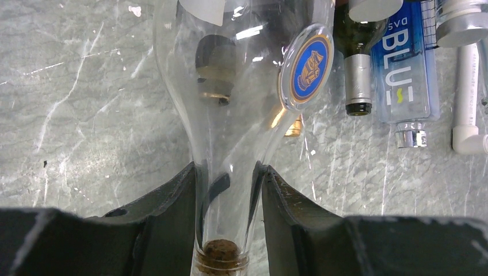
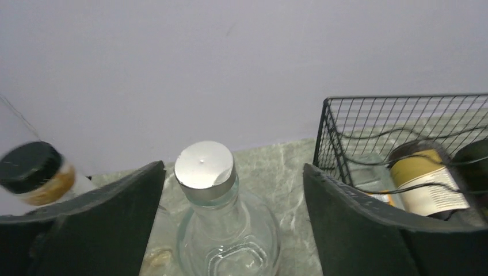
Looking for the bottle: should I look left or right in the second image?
left
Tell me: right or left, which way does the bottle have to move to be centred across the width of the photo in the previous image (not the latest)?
left
